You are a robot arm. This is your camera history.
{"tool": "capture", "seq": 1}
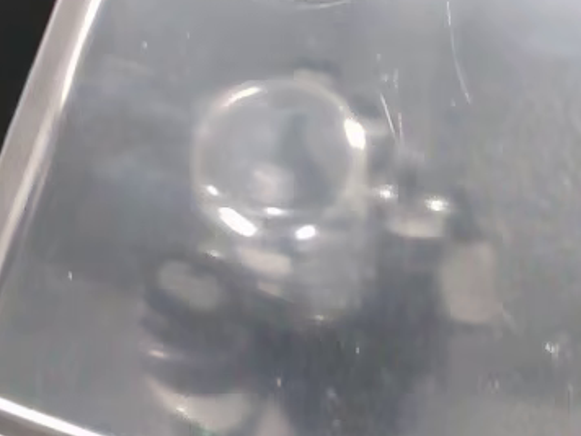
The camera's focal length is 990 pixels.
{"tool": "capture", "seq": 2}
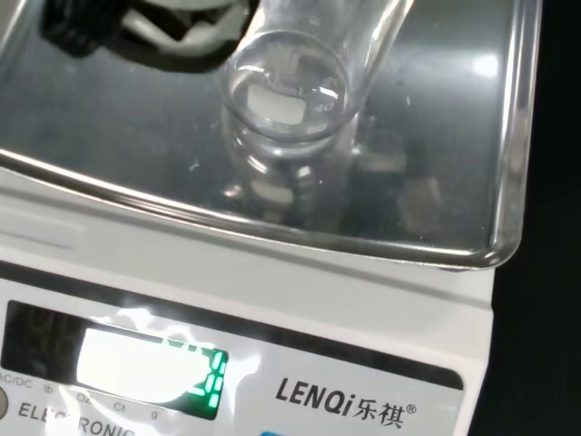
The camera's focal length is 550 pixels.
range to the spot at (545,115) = 0.265 metres
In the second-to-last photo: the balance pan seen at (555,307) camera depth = 0.223 metres
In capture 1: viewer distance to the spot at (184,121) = 0.237 metres
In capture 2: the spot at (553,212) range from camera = 0.251 metres
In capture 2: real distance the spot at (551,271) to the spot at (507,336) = 0.036 metres
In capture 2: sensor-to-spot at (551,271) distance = 0.243 metres
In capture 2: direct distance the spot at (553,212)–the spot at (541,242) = 0.015 metres
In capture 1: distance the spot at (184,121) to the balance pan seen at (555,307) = 0.095 metres
